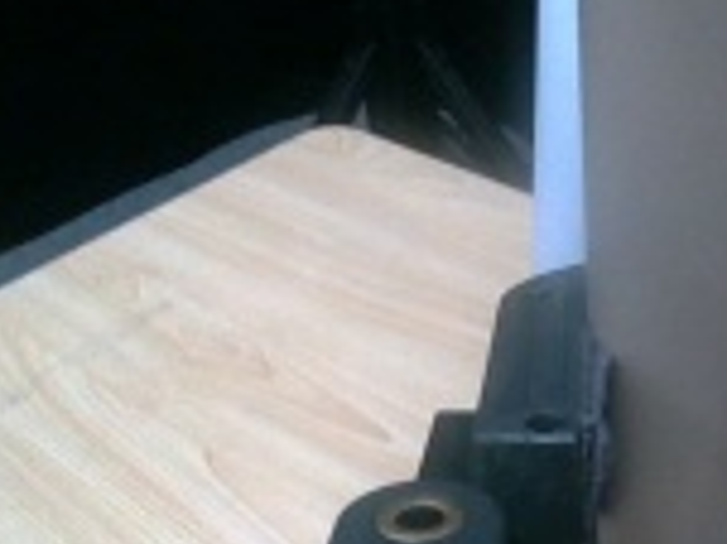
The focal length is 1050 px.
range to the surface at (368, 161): 65.2 centimeters
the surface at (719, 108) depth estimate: 7.1 centimeters
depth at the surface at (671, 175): 7.4 centimeters
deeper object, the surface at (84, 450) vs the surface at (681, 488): The surface at (84, 450)
